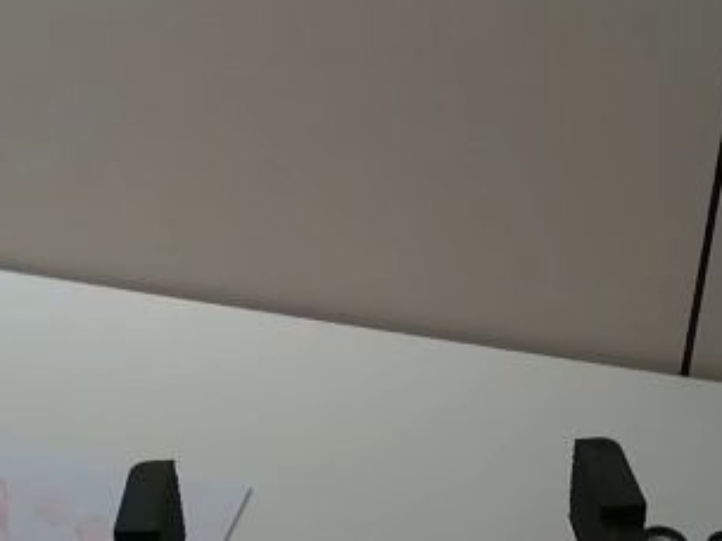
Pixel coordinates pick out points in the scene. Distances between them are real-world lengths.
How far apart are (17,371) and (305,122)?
208 mm

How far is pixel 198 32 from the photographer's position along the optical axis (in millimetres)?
520

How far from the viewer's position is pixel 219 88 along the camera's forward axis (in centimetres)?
52.9

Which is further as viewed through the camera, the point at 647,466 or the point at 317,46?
the point at 317,46

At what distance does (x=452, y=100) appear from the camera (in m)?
0.494

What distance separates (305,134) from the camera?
0.525 m

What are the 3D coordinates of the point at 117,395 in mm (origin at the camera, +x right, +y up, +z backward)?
(-127, -65, -490)

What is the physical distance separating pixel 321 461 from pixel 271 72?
0.215 metres

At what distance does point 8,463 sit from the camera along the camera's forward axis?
0.442 m

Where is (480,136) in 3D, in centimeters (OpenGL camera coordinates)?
(6.4, 7.2, -49.7)

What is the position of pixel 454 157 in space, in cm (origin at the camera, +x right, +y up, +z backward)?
(5.1, 6.1, -50.5)

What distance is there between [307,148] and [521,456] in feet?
0.677

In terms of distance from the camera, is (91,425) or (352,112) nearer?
(91,425)

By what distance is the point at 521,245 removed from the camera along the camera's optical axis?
0.514m

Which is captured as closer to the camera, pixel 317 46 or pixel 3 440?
pixel 3 440

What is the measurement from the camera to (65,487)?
429mm

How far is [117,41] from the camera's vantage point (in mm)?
537

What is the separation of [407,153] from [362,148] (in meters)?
0.026

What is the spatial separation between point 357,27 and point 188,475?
0.244 m

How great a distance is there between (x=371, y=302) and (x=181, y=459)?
0.519ft

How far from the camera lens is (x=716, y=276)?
0.489m
